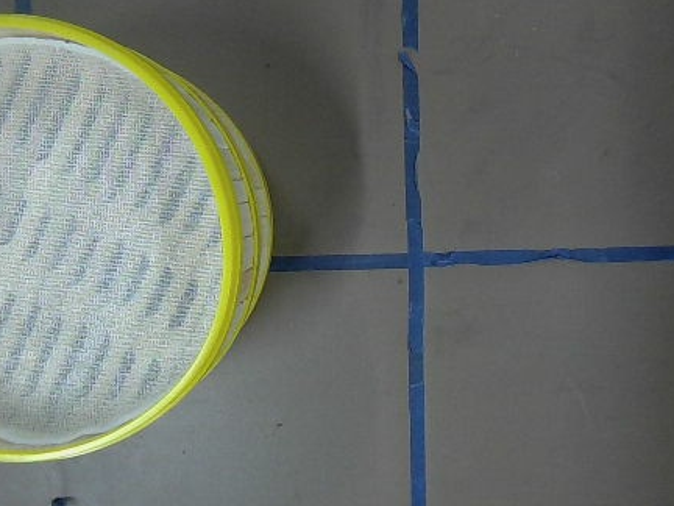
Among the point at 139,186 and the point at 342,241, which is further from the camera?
the point at 342,241

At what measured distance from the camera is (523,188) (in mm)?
464

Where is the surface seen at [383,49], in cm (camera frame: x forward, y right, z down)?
(45.9, 2.9, -12.8)

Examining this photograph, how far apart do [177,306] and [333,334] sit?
0.404 feet

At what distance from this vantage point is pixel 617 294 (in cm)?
46.9

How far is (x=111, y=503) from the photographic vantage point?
1.638ft

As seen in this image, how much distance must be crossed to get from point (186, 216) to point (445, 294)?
0.591 feet

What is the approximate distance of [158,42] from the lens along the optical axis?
1.524ft

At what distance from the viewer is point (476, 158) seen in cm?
46.3

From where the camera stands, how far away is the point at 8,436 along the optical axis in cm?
37.8

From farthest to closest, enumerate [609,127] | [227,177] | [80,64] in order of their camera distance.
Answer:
[609,127]
[80,64]
[227,177]

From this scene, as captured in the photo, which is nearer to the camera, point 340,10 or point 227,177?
point 227,177

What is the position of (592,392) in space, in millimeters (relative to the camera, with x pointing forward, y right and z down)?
(476, 171, 94)

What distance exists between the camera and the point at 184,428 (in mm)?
491

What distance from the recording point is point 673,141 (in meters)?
0.457

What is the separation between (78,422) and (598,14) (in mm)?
388

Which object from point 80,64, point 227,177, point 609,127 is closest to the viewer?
point 227,177

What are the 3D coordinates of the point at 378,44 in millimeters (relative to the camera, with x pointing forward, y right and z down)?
(459, 26, -131)

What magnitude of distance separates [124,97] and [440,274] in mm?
221

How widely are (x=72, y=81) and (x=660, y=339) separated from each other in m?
0.388

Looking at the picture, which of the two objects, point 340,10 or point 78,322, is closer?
point 78,322

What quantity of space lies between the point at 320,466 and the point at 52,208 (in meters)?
0.240

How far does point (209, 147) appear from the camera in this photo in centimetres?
34.7
